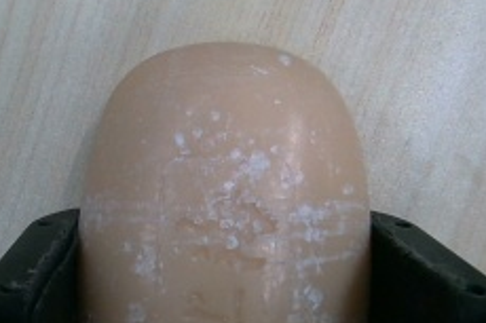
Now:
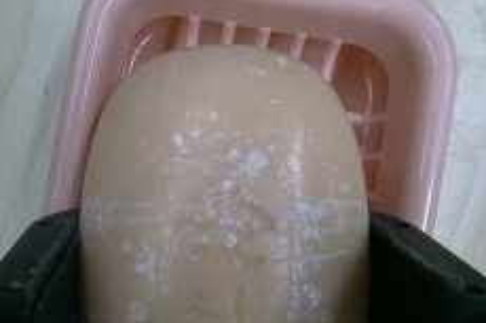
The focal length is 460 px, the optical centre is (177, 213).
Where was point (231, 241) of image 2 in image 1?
moved
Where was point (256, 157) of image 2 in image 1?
moved
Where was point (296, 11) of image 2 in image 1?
out of view
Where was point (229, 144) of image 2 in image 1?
moved
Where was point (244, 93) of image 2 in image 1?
moved
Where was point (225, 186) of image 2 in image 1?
moved
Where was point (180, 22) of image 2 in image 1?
out of view
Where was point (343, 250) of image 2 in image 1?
moved
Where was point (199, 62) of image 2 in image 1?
moved
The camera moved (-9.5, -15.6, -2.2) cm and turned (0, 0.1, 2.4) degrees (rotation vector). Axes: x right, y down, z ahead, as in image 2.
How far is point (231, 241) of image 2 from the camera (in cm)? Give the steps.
Same point in image 1: it moved, so can't triangulate
Depth ≈ 7.4 cm
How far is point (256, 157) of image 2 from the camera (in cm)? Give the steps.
Same point in image 1: it moved, so can't triangulate
Depth ≈ 7.5 cm
